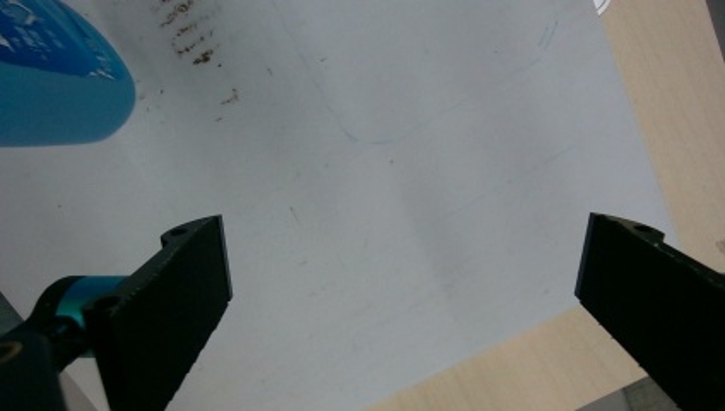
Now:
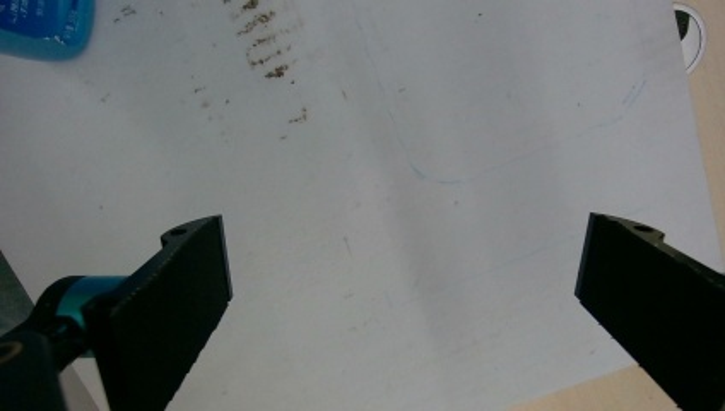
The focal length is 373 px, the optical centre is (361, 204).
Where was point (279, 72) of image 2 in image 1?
[205, 57]
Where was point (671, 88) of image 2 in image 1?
[583, 25]
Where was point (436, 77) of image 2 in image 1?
[355, 43]
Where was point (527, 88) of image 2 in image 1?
[443, 42]
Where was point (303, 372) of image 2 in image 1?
[271, 341]
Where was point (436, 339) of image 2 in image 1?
[393, 296]
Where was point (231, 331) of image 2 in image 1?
hidden
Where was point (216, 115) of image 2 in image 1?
[153, 106]
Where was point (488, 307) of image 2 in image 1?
[438, 259]
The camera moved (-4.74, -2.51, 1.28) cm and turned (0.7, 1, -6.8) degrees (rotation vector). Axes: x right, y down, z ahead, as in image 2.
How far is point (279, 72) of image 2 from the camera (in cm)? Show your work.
In image 1: (205, 57)
Lens distortion: small
Without the rotation = (205, 57) rotated by (-0.7, -1, 6.8) degrees = (216, 43)
Shift in x = 216 - 279 = -63 px
Pixels from centre = 216 - 361 = -145 px
Depth = (focal length × move right - pixels from centre × move ahead) / shift = (373 × (-4.74) - (-145) × 1.28) / (-63) = (-1768.02 - (-185.6)) / (-63) = -1582.42 / (-63) = 25.1 cm
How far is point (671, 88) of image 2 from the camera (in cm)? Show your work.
In image 1: (583, 25)
Lens distortion: small
Without the rotation = (583, 25) rotated by (-0.7, -1, 6.8) degrees = (592, 59)
Shift in x = 592 - 671 = -79 px
Pixels from centre = 592 - 361 = 231 px
Depth = (focal length × move right - pixels from centre × move ahead) / shift = (373 × (-4.74) - 231 × 1.28) / (-79) = (-1768.02 - 295.68) / (-79) = -2063.7 / (-79) = 26.1 cm
